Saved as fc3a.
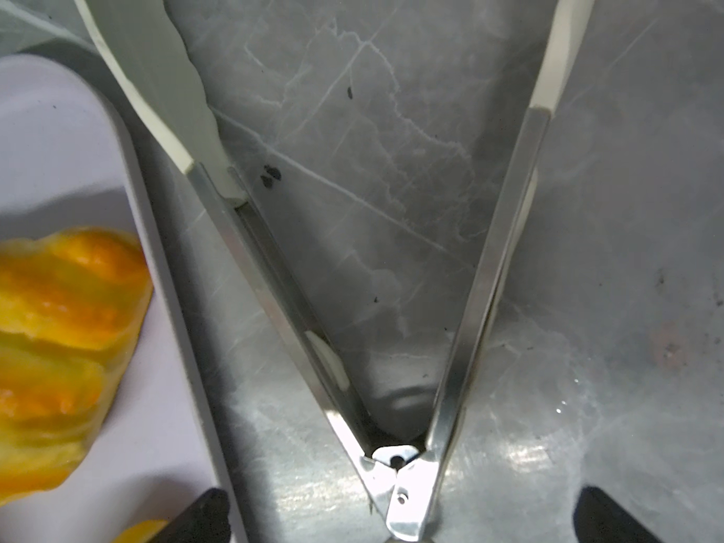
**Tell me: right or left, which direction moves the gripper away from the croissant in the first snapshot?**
right

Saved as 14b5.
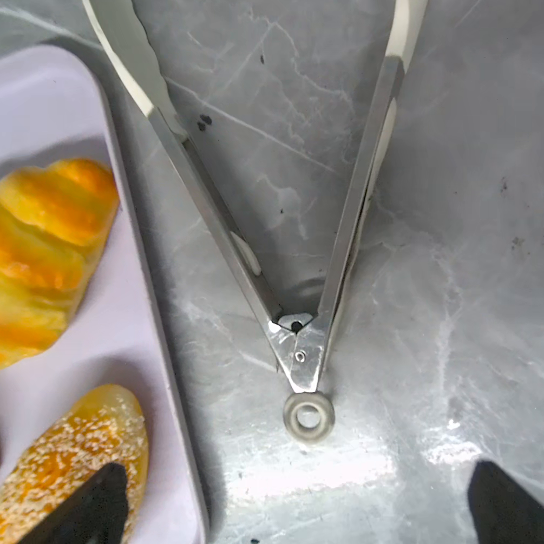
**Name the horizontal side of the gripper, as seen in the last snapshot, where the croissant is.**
left

